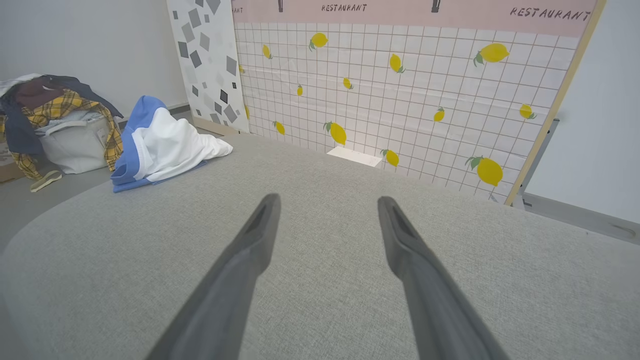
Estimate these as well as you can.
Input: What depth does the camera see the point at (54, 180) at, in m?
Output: About 1.121 meters.
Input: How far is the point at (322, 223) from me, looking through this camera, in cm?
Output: The camera is 34.3 centimeters from the point at (322, 223).
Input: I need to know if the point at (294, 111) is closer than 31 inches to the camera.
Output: no
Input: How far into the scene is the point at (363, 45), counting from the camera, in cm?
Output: It's roughly 86.7 centimeters from the lens.
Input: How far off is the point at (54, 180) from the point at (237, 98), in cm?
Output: Close to 95.4 centimeters.
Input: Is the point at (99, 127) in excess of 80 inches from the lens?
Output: no
